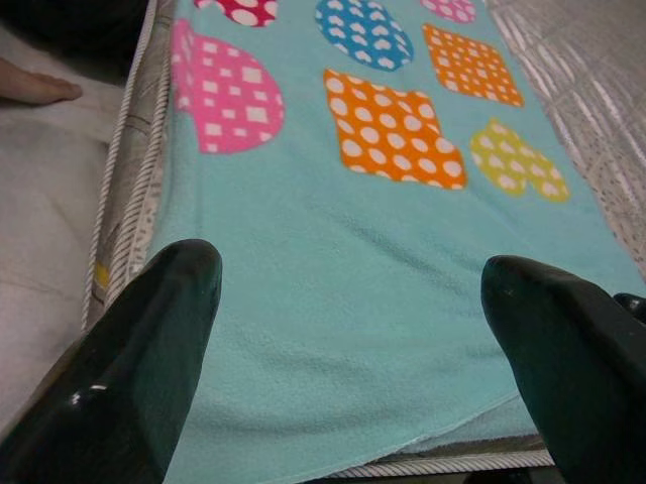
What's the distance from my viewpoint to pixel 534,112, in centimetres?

56.2

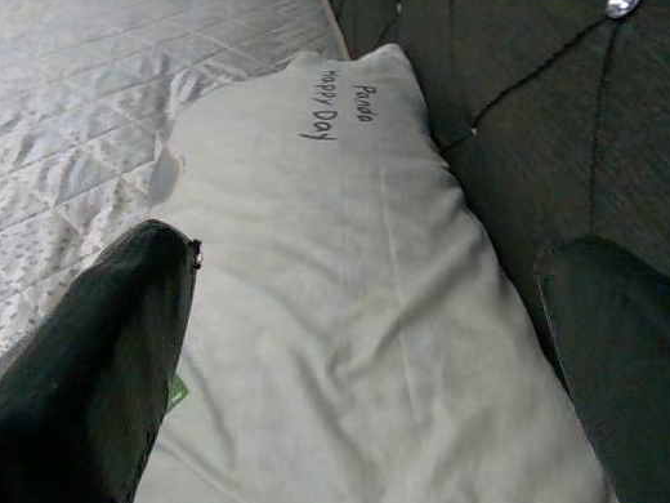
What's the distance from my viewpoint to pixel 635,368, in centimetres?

7.6

